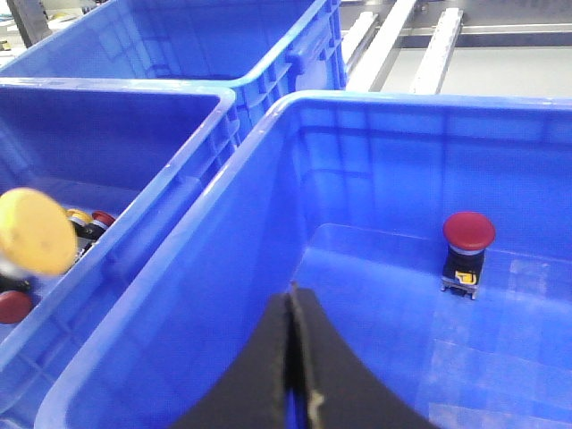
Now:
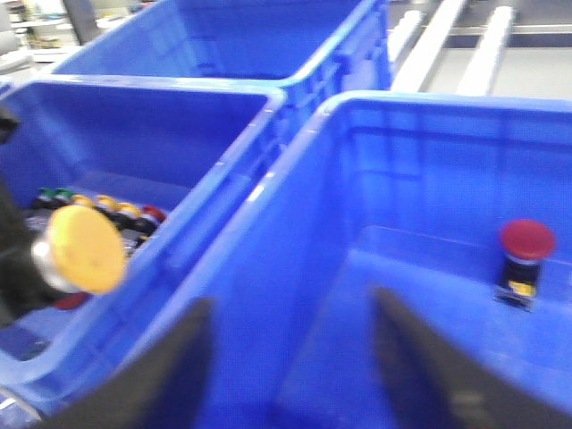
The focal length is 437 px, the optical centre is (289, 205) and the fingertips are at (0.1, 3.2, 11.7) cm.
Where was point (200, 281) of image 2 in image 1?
[145, 286]
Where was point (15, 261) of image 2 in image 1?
out of view
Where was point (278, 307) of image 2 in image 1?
[229, 308]
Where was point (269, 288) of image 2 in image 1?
[219, 289]
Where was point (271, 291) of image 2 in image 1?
[221, 293]
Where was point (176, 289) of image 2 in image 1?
[123, 294]
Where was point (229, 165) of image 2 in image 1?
[178, 167]
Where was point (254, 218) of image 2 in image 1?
[202, 219]
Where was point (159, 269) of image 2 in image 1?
[104, 275]
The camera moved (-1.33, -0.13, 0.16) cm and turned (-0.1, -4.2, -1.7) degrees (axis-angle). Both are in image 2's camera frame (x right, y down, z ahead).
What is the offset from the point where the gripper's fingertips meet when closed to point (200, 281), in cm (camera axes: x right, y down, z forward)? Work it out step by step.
Match in image 1: (145, 286)
Lens distortion: small
With the camera's turn undone = (145, 286) rotated by (0.1, 4.2, 1.7) degrees = (178, 280)
Disparity in x = 178 - 200 = -22 px
Pixels from centre = 178 - 289 = -111 px
Depth = (focal length × move right - pixels from centre × move ahead) / disparity = (437 × (-1.33) - (-111) × 0.16) / (-22) = (-581.21 - (-17.76)) / (-22) = -563.45 / (-22) = 25.6 cm
Right of the camera = (x - centre x) × depth / focal length = (200 - 289) × 25.6 / 437 = -5.2 cm
Down from the camera = (y - centre y) × depth / focal length = (281 - 205) × 25.6 / 437 = 4.5 cm
Offset = (right, down, depth) - fingertips = (-5.2, 4.5, 25.6) - (0.1, 3.2, 11.7) = (-5.3, 1.3, 13.9) cm
Between the fingers? no
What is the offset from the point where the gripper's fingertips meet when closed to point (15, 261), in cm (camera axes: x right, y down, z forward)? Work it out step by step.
Match in image 1: out of view, so can't triangulate
Estimated depth ≈ 19.6 cm
Right of the camera = (x - centre x) × depth / focal length = (15 - 289) × 19.6 / 437 = -12.3 cm
Down from the camera = (y - centre y) × depth / focal length = (261 - 205) × 19.6 / 437 = 2.5 cm
Offset = (right, down, depth) - fingertips = (-12.3, 2.5, 19.6) - (0.1, 3.2, 11.7) = (-12.4, -0.7, 7.9) cm
Between the fingers? no
